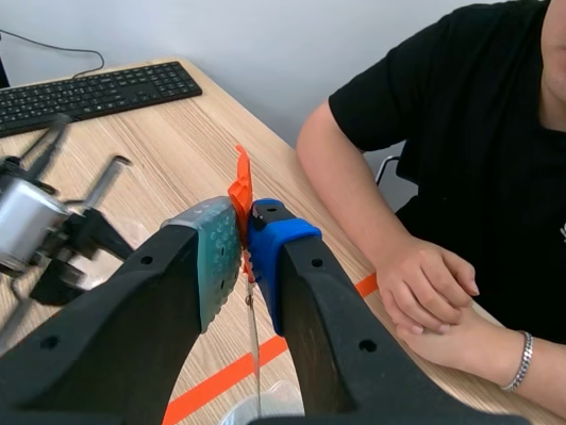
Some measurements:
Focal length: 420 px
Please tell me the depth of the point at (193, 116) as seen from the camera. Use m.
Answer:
0.740 meters
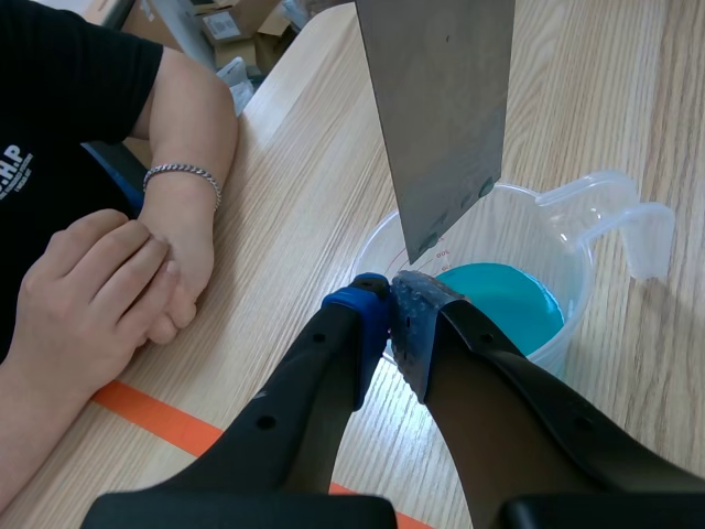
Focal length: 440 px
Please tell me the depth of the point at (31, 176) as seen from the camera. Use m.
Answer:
0.419 meters
